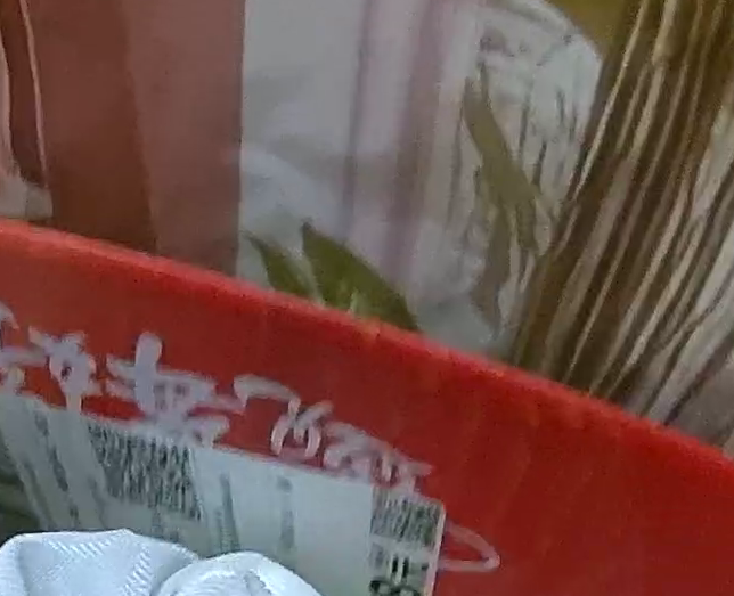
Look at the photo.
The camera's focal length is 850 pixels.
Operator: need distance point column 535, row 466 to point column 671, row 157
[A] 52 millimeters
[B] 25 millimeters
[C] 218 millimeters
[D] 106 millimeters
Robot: C
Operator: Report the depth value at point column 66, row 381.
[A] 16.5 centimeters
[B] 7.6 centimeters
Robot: A
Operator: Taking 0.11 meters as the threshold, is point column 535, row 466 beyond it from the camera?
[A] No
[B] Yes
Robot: B
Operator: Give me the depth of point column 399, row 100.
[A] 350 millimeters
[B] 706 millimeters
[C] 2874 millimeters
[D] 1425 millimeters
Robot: A
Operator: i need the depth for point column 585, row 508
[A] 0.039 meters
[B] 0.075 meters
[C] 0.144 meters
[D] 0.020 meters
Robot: C
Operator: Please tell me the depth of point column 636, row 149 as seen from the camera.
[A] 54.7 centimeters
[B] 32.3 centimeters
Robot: B
